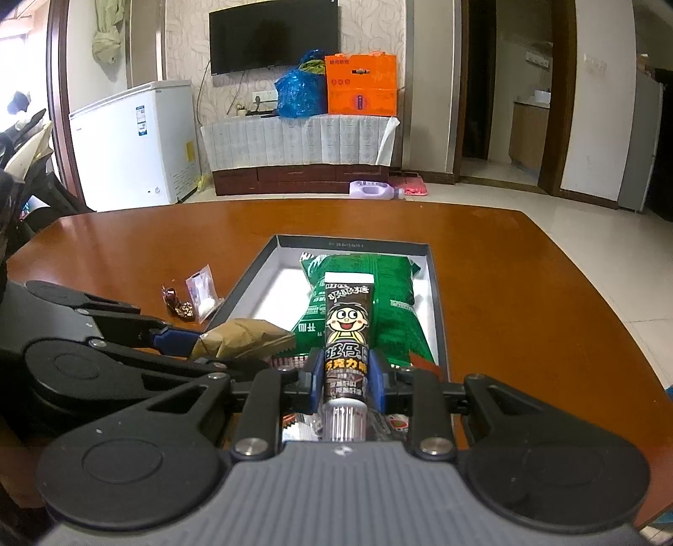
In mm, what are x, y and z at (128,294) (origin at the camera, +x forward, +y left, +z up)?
(385, 315, -14)

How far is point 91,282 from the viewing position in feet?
1.344

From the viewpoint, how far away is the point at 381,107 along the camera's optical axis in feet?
5.782

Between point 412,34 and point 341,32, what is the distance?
542 millimetres

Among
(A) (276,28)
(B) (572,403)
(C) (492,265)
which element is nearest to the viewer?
(B) (572,403)

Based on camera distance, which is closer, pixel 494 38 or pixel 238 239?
pixel 238 239

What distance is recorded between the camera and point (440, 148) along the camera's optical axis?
90.88 inches

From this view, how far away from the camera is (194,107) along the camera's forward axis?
2.152 m

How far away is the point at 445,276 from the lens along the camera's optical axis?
41.0 centimetres

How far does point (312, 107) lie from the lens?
5.873ft

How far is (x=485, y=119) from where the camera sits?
312.6 centimetres

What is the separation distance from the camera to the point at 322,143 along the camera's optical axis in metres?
1.922

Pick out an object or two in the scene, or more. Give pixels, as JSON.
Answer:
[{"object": "big green crinkled bag", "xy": [396, 287]}]

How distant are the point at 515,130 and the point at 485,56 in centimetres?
99.9

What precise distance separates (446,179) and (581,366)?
2463mm

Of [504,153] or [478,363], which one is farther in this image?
[504,153]

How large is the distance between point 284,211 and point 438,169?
2.207 meters

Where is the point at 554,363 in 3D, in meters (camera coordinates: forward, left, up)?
(0.277, -0.231, -0.085)
